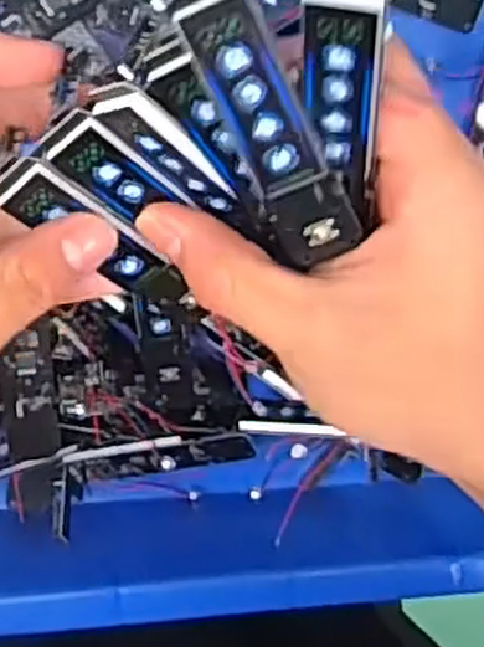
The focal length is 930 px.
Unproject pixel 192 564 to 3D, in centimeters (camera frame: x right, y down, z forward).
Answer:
(-2.1, 9.8, 38.8)

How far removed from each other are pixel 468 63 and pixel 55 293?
20.3 centimetres

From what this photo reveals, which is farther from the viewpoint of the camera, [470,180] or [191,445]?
[191,445]

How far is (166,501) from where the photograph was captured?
15.45 inches

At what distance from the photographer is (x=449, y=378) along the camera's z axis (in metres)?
0.246

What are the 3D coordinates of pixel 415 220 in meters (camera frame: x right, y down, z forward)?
(0.041, -0.025, 0.222)

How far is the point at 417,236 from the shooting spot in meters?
0.224

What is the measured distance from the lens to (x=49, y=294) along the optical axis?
0.244m

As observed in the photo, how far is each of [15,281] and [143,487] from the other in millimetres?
175

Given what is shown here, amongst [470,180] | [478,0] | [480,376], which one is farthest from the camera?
[478,0]

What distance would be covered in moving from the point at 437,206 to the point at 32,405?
0.596 ft

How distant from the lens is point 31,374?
340 millimetres

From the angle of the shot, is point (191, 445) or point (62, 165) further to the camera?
point (191, 445)

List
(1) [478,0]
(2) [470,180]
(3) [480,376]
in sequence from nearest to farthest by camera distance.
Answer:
(2) [470,180] → (3) [480,376] → (1) [478,0]

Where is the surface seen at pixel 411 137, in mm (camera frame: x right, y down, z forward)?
(39, -44, 218)

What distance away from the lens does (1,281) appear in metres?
0.235

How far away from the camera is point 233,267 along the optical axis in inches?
9.44

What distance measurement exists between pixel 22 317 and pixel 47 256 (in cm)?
1.7

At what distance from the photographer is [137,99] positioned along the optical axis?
0.219 metres

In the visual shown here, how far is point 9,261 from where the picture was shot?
0.237 m

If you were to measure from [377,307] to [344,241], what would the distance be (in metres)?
0.020

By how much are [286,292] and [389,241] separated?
29mm
